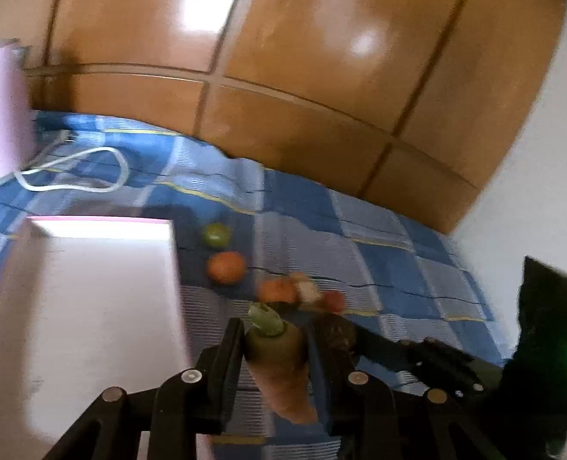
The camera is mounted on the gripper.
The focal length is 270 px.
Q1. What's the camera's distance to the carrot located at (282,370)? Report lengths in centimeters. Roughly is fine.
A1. About 10 cm from the camera.

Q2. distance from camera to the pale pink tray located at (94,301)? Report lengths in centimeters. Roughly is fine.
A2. It's about 20 cm away.

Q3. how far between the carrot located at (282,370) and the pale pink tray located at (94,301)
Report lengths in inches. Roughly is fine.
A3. My estimate is 8 in.

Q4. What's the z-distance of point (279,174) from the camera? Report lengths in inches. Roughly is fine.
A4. 20 in from the camera.

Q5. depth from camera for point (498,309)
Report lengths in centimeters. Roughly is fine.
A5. Approximately 50 cm.

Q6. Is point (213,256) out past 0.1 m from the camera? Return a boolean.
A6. True

